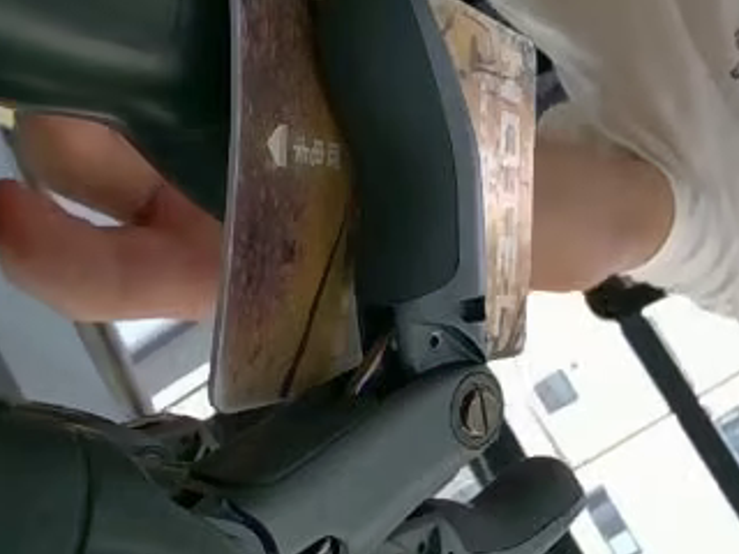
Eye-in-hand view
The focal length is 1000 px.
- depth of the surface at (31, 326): 1.37 m.
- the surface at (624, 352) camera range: 3.57 m.
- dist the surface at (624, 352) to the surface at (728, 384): 0.37 m.
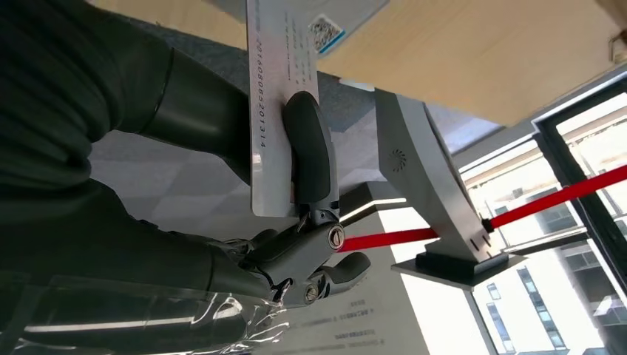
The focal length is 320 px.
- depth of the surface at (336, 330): 3.24 m.
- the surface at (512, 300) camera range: 3.17 m.
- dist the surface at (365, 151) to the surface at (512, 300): 2.29 m.
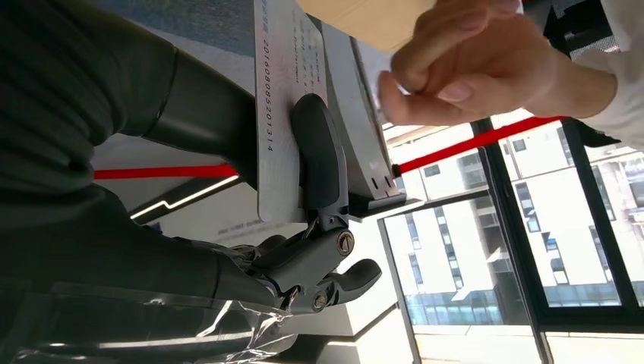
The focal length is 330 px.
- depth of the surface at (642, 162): 2.58 m.
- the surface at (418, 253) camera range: 3.67 m.
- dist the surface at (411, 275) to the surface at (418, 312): 0.42 m.
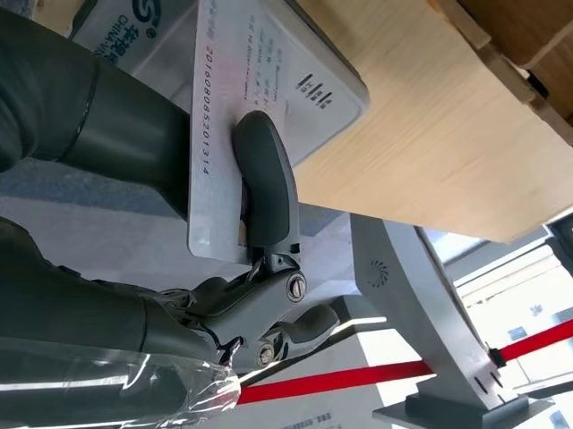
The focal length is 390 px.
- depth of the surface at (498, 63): 0.11 m.
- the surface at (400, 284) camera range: 1.20 m.
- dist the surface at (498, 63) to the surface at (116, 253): 1.71 m.
